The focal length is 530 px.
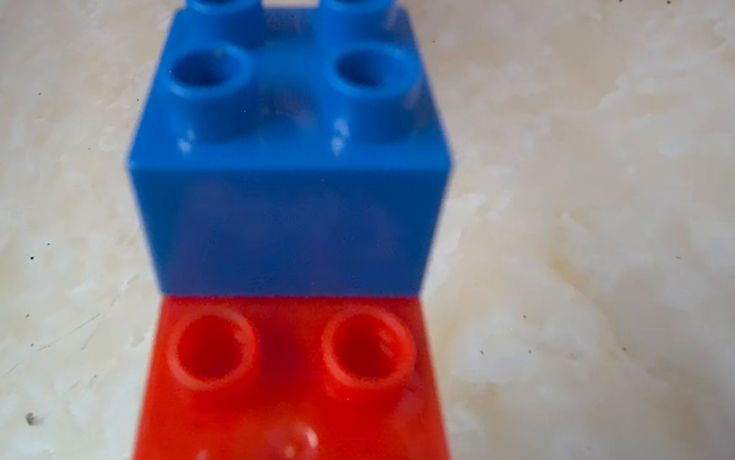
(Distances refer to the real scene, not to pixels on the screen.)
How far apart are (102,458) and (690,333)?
21.2 cm

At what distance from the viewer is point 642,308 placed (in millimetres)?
203

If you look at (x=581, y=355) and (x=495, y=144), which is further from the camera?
(x=495, y=144)

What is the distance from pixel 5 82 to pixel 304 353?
0.43 metres

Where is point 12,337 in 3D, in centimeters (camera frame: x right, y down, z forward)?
(-16.8, 4.7, 23.2)

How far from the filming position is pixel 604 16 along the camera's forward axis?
1.002 feet

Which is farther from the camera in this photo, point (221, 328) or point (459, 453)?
point (459, 453)

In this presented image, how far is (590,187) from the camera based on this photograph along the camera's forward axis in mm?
237

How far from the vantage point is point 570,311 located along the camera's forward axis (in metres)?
0.21

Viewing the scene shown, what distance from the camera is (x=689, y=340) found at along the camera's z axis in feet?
0.64

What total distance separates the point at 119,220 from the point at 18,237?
62mm

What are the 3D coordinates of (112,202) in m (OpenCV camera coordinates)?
(-0.142, -0.014, 0.276)

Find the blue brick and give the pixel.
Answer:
[291, 141]

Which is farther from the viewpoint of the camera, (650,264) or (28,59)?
(28,59)

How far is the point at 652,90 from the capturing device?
266 millimetres

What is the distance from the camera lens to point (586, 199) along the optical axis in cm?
23.5

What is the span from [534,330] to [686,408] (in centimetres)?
4.7

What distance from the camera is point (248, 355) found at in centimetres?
6.2
